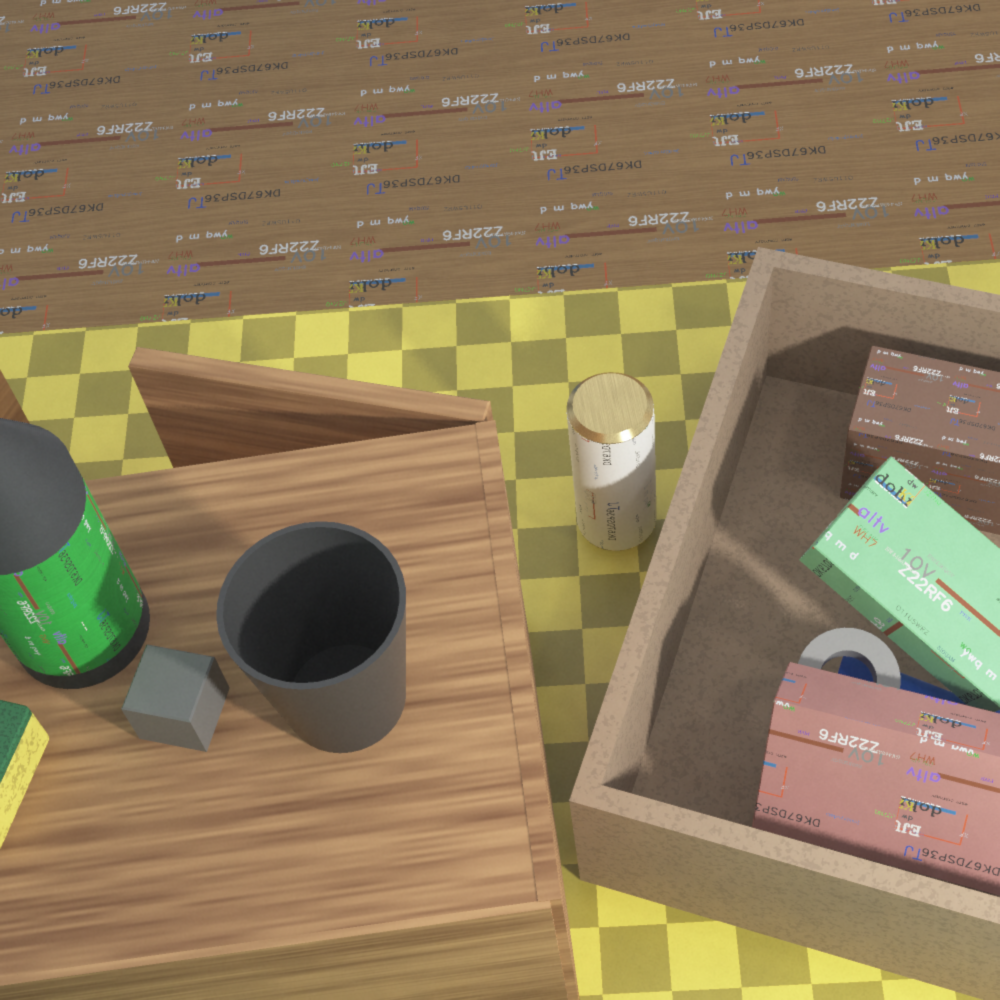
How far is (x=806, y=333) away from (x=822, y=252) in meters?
1.01

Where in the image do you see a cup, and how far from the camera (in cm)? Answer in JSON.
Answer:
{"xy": [321, 631], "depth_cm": 85.2}

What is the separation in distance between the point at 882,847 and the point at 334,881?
32.1 centimetres

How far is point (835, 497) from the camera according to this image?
3.806ft

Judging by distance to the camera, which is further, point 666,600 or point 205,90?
point 205,90

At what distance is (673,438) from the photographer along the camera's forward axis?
1200 millimetres

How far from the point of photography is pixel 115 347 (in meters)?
1.29

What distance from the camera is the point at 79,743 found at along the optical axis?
85.2 centimetres

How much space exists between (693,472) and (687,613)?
11.4 cm

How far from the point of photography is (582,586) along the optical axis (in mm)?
1144

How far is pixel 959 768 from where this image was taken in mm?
914

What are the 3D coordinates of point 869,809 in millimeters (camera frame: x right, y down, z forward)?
(200, 167, 944)

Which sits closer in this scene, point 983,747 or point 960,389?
point 983,747

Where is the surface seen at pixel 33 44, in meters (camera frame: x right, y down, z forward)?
(-0.660, -0.644, 2.471)

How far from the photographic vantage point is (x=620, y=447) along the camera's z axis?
105.0cm

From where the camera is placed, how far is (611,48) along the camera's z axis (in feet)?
7.76

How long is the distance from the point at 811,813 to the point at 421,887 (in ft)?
0.86
